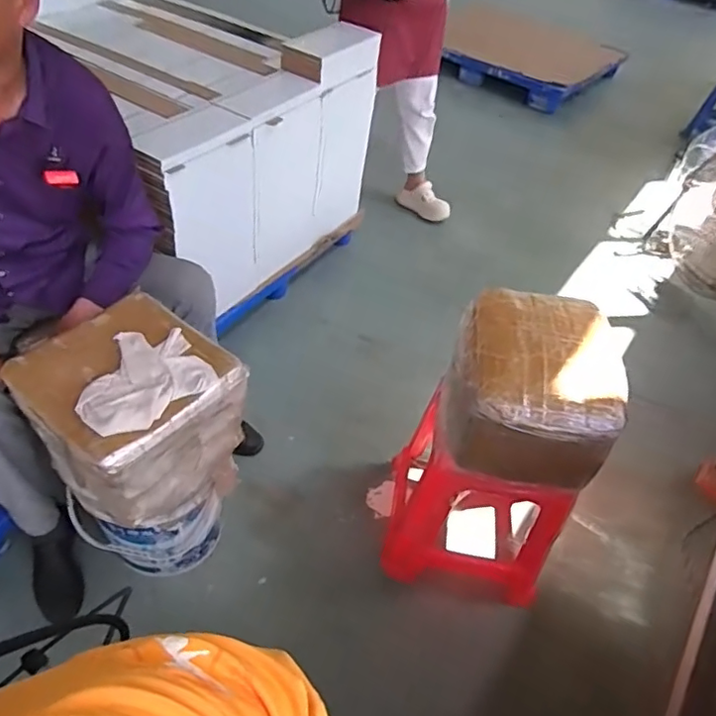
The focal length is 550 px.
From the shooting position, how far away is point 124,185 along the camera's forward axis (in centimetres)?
114.0

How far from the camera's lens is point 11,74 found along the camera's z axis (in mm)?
889

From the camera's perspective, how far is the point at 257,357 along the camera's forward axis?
1.732 m

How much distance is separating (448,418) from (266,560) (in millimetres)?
609

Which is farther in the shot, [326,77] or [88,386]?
[326,77]

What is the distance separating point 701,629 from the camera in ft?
3.677

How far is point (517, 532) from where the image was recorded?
1480 mm

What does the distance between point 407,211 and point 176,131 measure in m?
1.424

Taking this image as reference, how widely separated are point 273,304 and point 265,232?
10.57 inches

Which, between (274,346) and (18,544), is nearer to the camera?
(18,544)

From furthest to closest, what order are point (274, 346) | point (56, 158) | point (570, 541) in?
point (274, 346)
point (570, 541)
point (56, 158)

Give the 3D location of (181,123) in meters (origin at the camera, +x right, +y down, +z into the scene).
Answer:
(-0.440, -0.577, 1.404)

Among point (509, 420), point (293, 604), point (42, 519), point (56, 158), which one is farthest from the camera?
point (293, 604)

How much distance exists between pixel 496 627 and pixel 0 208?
134.4 cm

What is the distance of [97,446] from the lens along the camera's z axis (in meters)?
0.796

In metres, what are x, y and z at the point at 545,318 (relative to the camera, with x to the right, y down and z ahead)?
(0.341, -0.069, 1.054)

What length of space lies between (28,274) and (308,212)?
0.961 meters

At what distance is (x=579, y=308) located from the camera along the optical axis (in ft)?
3.532

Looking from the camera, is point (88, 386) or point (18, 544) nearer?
point (88, 386)

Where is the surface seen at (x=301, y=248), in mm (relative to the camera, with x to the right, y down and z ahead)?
(-200, -375, 1952)

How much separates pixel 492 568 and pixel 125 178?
114.1 centimetres

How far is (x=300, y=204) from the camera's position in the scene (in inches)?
71.47

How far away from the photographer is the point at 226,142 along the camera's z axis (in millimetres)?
1387
